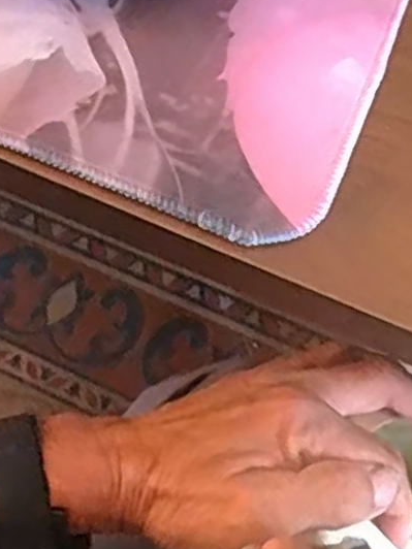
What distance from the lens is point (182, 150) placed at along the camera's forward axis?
0.29m

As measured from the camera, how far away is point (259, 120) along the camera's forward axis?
300 millimetres

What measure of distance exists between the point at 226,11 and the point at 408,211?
0.385 feet

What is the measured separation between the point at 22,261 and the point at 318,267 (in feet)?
2.94

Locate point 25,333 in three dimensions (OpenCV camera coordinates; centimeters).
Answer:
(-25.8, 8.5, 107.0)

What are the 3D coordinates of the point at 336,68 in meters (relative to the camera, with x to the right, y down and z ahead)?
(0.055, -0.087, 0.318)

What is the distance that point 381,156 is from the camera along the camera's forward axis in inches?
11.91

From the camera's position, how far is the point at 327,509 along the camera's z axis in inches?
11.51

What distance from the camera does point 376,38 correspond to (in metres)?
0.33

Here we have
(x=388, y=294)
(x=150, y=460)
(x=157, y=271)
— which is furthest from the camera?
(x=157, y=271)

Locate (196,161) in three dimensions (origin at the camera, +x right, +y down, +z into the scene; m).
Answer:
(-0.004, -0.044, 0.290)

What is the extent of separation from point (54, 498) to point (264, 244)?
13.1cm

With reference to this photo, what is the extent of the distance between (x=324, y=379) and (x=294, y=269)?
8.5cm

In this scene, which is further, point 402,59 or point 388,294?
point 402,59

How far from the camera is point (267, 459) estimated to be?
0.30m

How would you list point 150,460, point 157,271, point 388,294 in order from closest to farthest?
point 388,294 → point 150,460 → point 157,271

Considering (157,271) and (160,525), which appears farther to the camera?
(157,271)

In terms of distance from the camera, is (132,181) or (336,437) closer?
(132,181)

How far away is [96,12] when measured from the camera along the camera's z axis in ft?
1.06

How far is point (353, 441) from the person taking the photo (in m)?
0.32

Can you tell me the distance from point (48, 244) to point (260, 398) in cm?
84.6

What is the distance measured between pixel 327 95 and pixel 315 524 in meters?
0.17

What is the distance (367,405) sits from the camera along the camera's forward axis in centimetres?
34.8
